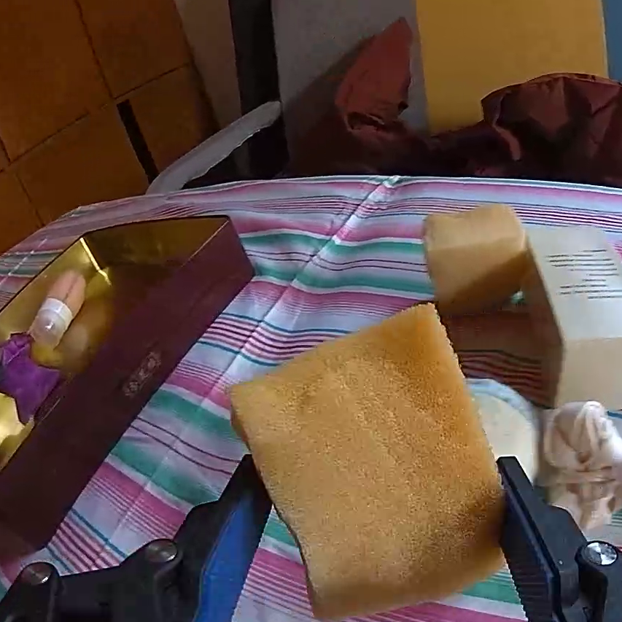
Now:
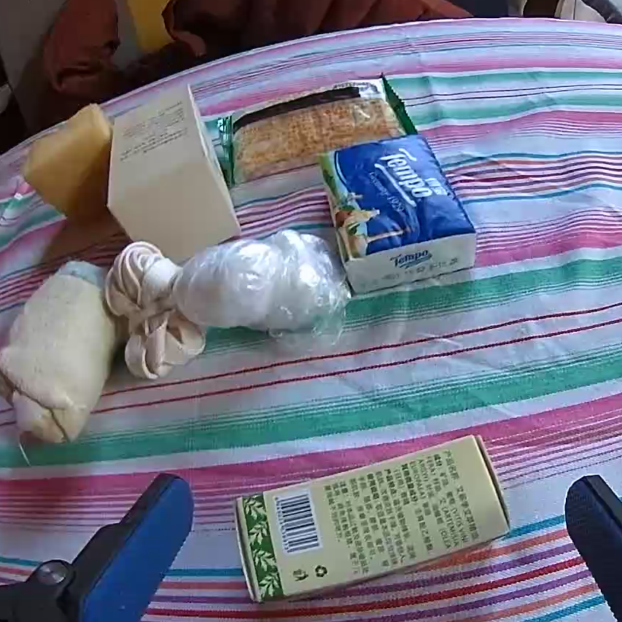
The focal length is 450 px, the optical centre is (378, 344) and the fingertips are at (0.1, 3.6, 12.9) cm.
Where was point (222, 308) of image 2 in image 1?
out of view
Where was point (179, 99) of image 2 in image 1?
[600, 244]
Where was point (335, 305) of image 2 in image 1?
out of view
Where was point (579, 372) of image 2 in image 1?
out of view
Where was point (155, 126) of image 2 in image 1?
[588, 268]
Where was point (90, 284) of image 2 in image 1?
[527, 421]
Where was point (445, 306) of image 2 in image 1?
out of view
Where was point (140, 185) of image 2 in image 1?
[597, 340]
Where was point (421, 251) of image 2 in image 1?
out of view
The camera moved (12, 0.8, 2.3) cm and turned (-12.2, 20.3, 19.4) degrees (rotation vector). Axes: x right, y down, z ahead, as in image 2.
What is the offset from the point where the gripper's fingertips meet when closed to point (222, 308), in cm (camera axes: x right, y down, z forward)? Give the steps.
Match in image 1: out of view, so can't triangulate
Depth ≈ 14.9 cm
Right of the camera ≈ -5.4 cm
Down from the camera ≈ -1.3 cm
From the fingertips = (right, down, depth) - fingertips = (-5.4, -1.3, 14.9) - (0.1, 3.6, 12.9) = (-5.5, -4.9, 2.0) cm
Between the fingers? no
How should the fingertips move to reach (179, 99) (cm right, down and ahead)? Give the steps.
Match in image 1: (600, 244)
Lens distortion: too large to triangulate
Depth ≈ 20.4 cm
Right of the camera ≈ -11.0 cm
Down from the camera ≈ -13.6 cm
From the fingertips = (right, down, depth) - fingertips = (-11.0, -13.6, 20.4) - (0.1, 3.6, 12.9) = (-11.1, -17.2, 7.5) cm
Between the fingers? no
